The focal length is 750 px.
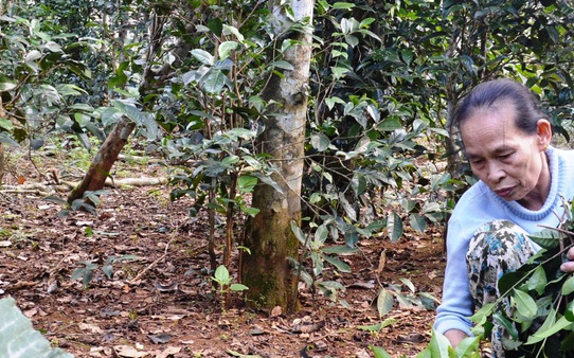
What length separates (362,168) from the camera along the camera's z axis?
3.50 meters

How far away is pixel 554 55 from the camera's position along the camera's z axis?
15.3ft

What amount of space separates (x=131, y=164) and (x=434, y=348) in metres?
6.56

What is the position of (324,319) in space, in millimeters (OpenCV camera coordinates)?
(172, 651, 3475)

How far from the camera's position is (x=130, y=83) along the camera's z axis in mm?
3908

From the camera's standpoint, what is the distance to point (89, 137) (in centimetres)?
320

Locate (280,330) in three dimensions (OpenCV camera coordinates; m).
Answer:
(-0.03, 0.67, 3.28)

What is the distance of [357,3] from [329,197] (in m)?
1.45

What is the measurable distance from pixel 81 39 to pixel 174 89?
0.63 metres

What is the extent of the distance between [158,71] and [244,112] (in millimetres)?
1446

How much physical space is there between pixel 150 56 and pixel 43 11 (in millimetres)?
3966

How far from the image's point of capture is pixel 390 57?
416 cm

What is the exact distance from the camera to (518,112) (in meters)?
2.37

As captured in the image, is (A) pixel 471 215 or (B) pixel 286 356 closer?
(A) pixel 471 215

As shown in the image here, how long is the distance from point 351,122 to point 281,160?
0.95 metres

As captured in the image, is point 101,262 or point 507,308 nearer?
point 507,308

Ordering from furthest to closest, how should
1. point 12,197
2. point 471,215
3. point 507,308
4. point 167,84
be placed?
1. point 12,197
2. point 167,84
3. point 471,215
4. point 507,308

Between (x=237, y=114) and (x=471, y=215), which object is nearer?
(x=471, y=215)

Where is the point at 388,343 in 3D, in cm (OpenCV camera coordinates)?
(43, 71, 325)

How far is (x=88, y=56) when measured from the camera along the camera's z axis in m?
6.47

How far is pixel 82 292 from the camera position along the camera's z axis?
370 cm

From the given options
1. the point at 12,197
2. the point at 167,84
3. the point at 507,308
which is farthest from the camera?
the point at 12,197

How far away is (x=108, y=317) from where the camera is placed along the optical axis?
133 inches
